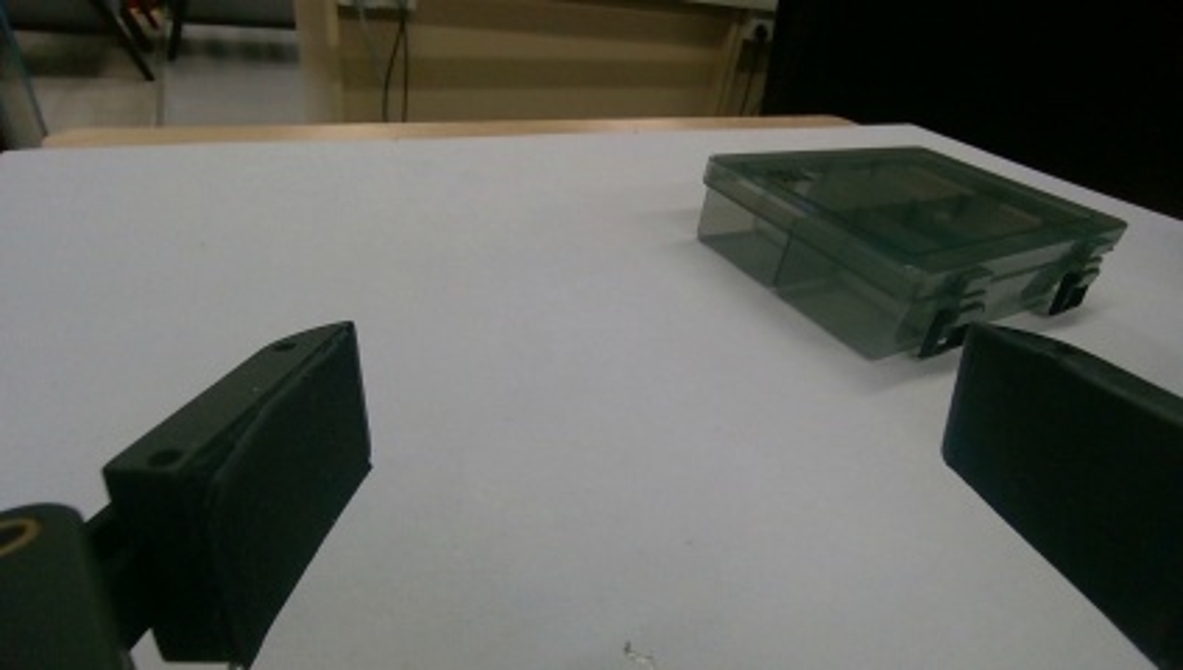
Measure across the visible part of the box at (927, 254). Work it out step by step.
True size ≈ 20.5 cm
Edges: (718, 254), (1106, 254)
Apparent size = 1106 − 718 = 388 px
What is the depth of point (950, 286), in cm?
25.2
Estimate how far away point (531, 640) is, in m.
0.14
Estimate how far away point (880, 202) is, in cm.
31.9
